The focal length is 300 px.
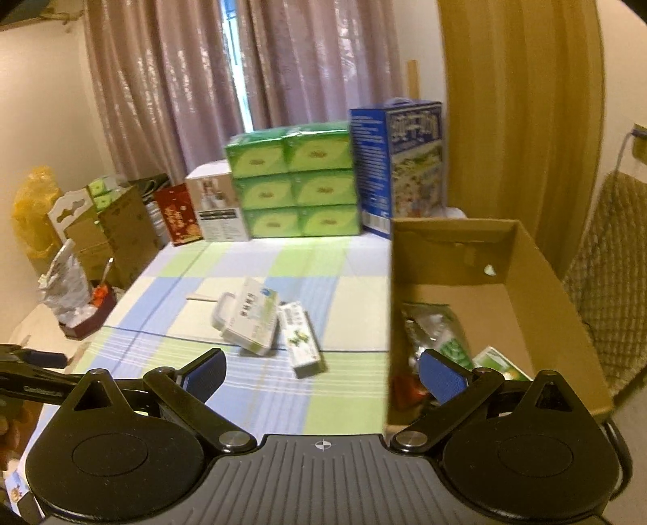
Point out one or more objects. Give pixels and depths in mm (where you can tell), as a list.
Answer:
- brown cardboard box [465,250]: 447 mm
- chair [606,290]

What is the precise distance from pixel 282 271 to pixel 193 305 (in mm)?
190

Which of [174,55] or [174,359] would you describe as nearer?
[174,359]

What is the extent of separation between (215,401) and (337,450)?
0.38 metres

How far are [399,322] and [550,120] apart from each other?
66.5cm

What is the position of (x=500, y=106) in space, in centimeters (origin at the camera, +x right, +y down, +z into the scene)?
(42.5, -41.4, 54.1)

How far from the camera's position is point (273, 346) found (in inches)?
17.71

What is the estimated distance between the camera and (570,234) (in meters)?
0.70

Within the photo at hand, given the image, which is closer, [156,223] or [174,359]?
[174,359]

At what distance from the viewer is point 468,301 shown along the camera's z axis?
45.9 cm

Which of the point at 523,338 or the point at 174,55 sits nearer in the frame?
the point at 523,338

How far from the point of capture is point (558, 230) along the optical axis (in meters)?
0.71

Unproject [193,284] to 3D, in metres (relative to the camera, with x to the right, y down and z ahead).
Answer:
(-0.276, 0.010, 0.610)

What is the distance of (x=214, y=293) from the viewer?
0.58 meters

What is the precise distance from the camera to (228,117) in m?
1.39

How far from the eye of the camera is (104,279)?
3.516 ft

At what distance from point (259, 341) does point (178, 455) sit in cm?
38.1

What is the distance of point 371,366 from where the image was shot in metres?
0.40
